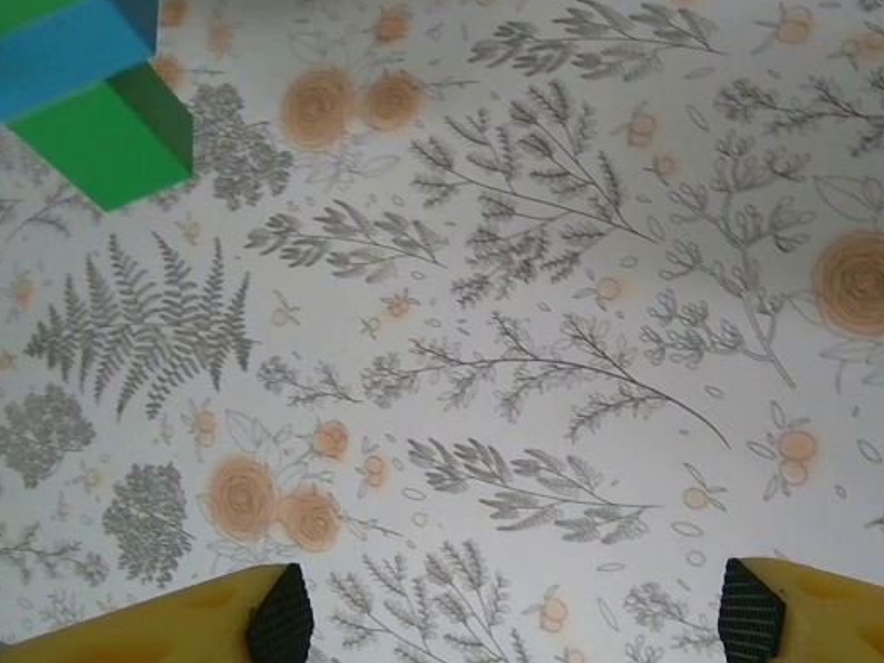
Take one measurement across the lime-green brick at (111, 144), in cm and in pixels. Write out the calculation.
Real span ≈ 4.1 cm
Edges: (58, 168), (186, 111)
Span in the image = √((186 − 58)² + (168 − 111)²) = 140 px
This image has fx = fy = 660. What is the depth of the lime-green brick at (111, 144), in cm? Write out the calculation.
Depth = focal length × real span ÷ span in the image = 660 × 4.1 ÷ 140 = 19.3 cm
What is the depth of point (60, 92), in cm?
17.0
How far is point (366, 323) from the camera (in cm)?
30.7
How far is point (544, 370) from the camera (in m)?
0.279
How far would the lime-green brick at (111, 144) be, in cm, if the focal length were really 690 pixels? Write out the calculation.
Depth = focal length × real span ÷ span in the image = 690 × 4.1 ÷ 140 = 20.2 cm
